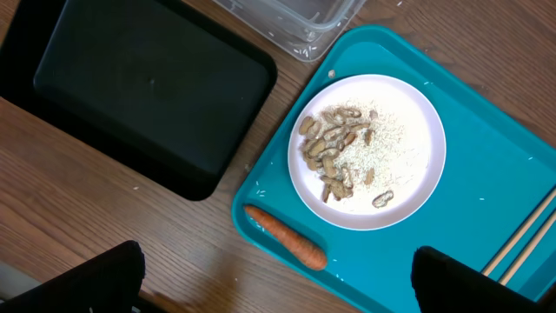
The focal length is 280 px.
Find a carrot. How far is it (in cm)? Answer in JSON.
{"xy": [304, 249], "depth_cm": 35.0}
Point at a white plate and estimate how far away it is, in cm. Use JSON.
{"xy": [360, 86], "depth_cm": 33.2}
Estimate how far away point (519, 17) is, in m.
0.33
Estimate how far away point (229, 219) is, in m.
0.37
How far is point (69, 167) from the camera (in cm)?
35.7
